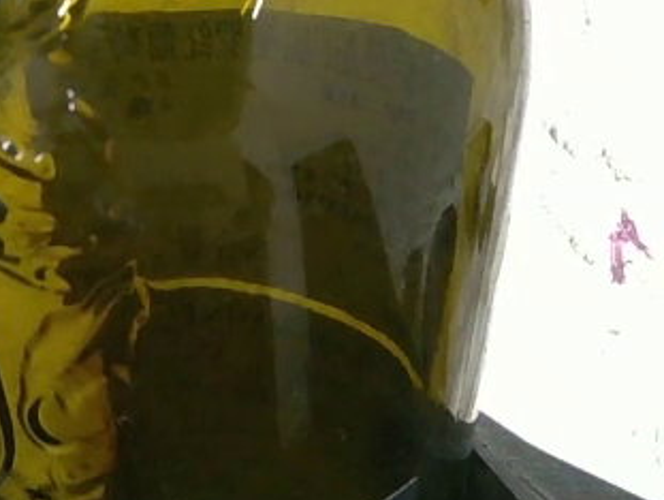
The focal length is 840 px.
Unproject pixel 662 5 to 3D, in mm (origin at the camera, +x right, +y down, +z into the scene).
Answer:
(122, -91, 332)

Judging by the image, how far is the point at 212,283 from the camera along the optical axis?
6.3 cm

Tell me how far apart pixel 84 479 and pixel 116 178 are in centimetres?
2.5

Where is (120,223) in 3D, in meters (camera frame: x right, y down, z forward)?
(-0.015, -0.002, 0.059)

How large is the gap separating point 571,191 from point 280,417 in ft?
0.797

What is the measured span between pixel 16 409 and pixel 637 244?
0.854 feet

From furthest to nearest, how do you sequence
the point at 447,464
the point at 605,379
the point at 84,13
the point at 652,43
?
the point at 652,43
the point at 605,379
the point at 447,464
the point at 84,13

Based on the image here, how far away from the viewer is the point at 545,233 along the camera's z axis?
0.286 meters

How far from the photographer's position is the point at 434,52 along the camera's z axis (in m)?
0.073

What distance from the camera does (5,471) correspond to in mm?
65

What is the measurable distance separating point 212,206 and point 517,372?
0.219m

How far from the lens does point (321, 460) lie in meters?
0.072

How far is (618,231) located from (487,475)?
20.7 centimetres

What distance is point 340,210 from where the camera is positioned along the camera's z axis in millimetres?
67

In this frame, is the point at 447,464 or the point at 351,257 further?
the point at 447,464

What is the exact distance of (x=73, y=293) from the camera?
6.0 centimetres

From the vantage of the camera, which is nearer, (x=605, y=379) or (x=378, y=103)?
(x=378, y=103)

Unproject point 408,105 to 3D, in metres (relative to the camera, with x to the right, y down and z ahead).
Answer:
(0.006, -0.012, 0.071)

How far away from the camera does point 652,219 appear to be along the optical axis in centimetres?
29.5

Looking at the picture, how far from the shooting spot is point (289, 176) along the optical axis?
0.064m

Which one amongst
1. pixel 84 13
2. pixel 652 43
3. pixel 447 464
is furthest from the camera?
pixel 652 43

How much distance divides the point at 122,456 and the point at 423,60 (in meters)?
0.041

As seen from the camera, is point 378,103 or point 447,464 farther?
point 447,464
